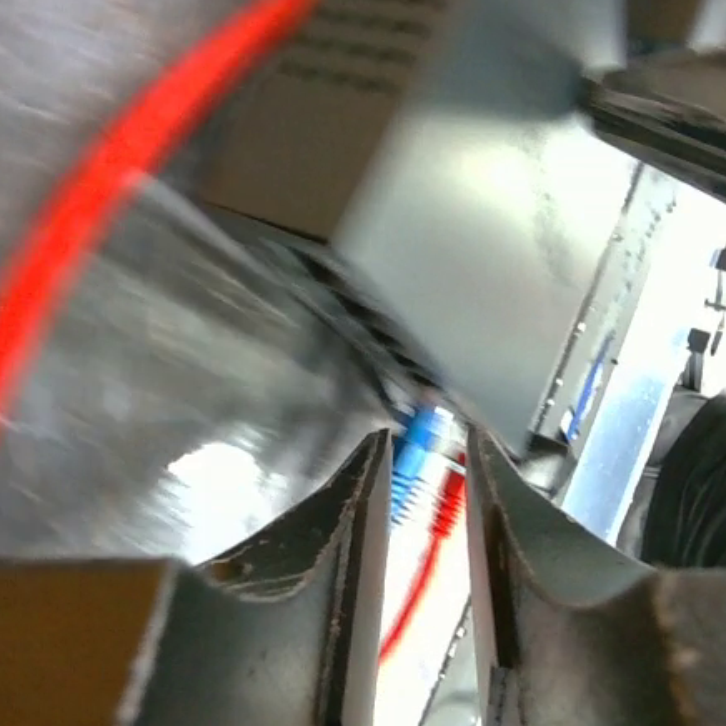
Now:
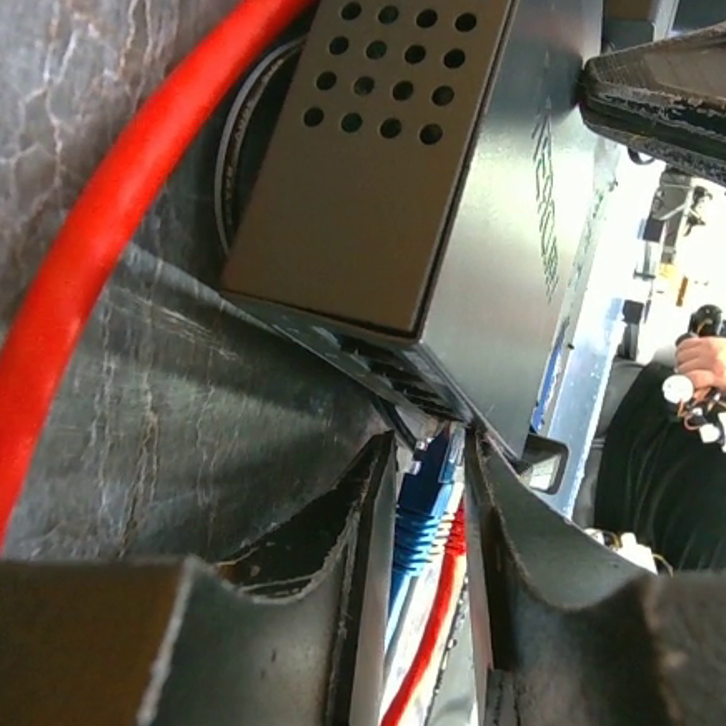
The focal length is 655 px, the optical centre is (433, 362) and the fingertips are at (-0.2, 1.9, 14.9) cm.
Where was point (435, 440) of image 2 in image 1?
[422, 411]
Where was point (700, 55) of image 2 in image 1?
[706, 72]
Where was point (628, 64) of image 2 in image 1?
[633, 75]
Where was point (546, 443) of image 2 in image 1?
[549, 443]
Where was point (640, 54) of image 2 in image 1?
[648, 67]
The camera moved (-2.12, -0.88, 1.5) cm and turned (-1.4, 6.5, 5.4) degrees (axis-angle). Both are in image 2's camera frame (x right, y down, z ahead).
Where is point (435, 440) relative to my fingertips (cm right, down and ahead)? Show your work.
In image 1: (422, 411)
Lens distortion: small
Without the rotation = (422, 411) rotated by (1.4, -6.5, -5.4) degrees = (351, 400)
Shift in x = 351 - 435 = -84 px
Pixels from centre = 351 - 433 = -82 px
Depth = (focal length · move right - pixels from centre · move ahead) / shift = (655 · (-2.12) - (-82) · 1.5) / (-84) = (-1388.6 - (-123)) / (-84) = -1265.6 / (-84) = 15.1 cm
Right of the camera = (x - centre x) · depth / focal length = (435 - 433) · 15.1 / 655 = 0.0 cm
Down from the camera = (y - centre y) · depth / focal length = (440 - 362) · 15.1 / 655 = 1.8 cm
Offset = (right, down, depth) - fingertips = (0.0, 1.8, 15.1) - (-0.2, 1.9, 14.9) = (0.2, -0.1, 0.2) cm
Between the fingers? yes
